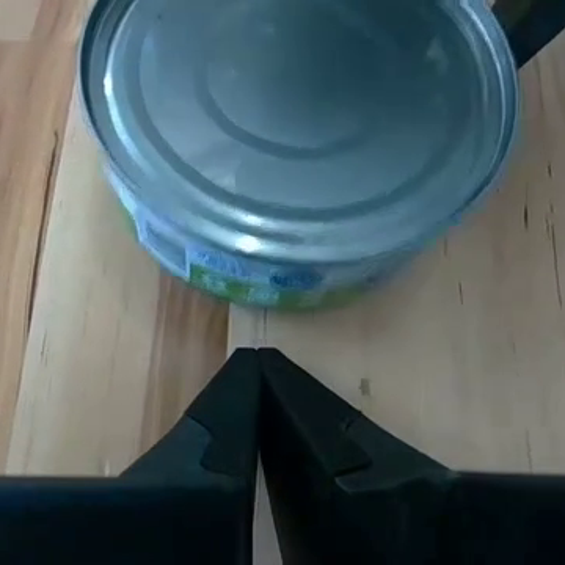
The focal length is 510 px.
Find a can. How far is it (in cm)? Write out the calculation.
Position in the image: (297, 142)
Edge pixels: (105, 153), (507, 153)
Span in pixels = 507 - 105 = 402 px
Real span ≈ 7.4 cm
Distance = focal length · real span / span in pixels = 510 · 7.4 / 402 = 9.4 cm
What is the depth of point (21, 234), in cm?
12.8
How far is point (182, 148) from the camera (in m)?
0.10
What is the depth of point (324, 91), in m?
0.10
